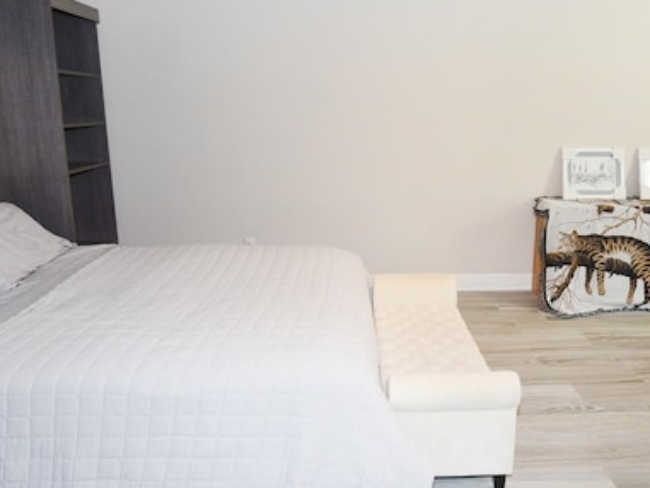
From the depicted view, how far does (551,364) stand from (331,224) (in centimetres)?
178

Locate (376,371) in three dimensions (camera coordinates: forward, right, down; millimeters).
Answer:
(1770, 177, 421)

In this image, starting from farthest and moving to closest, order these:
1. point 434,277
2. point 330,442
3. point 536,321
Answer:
point 536,321, point 434,277, point 330,442

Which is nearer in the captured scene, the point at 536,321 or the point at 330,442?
the point at 330,442

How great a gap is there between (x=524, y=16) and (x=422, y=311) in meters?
2.28

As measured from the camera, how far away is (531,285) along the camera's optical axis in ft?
12.7

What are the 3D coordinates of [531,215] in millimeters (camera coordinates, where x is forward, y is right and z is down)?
(3776, 1549, -212)

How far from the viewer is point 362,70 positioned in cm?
355

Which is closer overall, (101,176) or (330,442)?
(330,442)

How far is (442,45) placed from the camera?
3.48 metres

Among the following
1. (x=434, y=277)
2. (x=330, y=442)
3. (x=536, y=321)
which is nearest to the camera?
(x=330, y=442)

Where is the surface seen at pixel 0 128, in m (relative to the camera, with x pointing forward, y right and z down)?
(2.97, -1.74, -0.63)

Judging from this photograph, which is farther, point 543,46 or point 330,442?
point 543,46

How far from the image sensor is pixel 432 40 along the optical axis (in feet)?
11.4

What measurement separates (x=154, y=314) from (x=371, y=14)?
2.48 m

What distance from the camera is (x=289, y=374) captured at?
5.43ft

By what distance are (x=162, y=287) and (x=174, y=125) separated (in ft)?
5.69

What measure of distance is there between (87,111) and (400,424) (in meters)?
3.02

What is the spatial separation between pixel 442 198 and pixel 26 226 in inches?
101

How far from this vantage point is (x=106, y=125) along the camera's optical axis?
12.1ft

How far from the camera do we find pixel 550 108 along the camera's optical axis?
3.57 metres

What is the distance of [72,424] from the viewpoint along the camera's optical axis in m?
1.67

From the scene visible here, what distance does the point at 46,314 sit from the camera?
2047 millimetres
